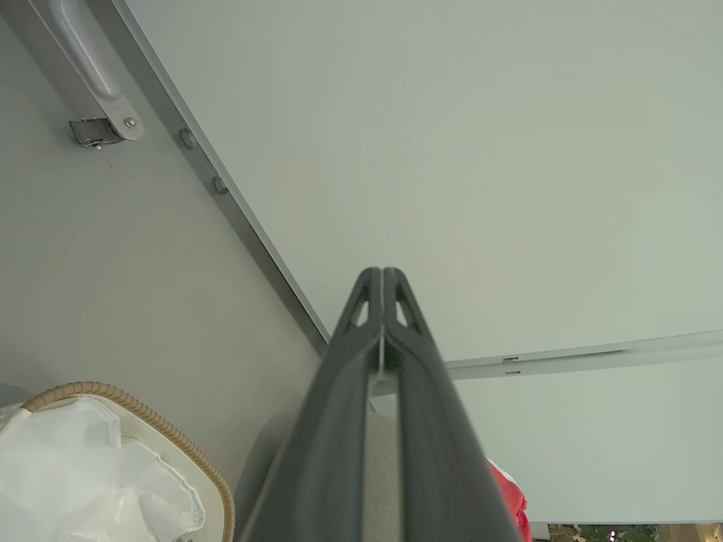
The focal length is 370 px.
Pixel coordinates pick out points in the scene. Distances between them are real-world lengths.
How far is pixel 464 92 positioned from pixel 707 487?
53.87 inches

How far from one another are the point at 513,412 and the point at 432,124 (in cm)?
77.9

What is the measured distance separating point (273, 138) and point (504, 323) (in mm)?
580

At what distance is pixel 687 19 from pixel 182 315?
812mm

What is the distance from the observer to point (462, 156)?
565mm

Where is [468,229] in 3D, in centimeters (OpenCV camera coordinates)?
(19.2, -7.6, 64.5)

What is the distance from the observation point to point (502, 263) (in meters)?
0.676

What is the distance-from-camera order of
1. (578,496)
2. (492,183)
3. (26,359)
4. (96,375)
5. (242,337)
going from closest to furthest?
1. (26,359)
2. (96,375)
3. (492,183)
4. (242,337)
5. (578,496)

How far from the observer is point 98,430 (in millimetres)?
363

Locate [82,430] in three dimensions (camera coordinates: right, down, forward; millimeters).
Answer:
(-266, 153, 351)

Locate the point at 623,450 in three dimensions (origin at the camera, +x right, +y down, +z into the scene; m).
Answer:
(0.719, 0.495, 0.978)

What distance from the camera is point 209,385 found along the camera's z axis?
2.096ft

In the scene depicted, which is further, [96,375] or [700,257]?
[700,257]

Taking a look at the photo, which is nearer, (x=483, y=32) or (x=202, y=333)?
(x=483, y=32)

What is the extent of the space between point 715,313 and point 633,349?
161 millimetres

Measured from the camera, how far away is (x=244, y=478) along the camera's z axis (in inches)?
26.45

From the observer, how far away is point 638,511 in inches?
46.44

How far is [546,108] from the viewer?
497mm

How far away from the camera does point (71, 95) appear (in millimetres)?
499

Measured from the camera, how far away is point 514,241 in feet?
2.107

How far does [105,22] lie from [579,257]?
883 millimetres

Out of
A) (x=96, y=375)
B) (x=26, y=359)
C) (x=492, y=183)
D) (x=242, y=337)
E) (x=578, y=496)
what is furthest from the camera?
(x=578, y=496)

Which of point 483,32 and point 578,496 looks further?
point 578,496
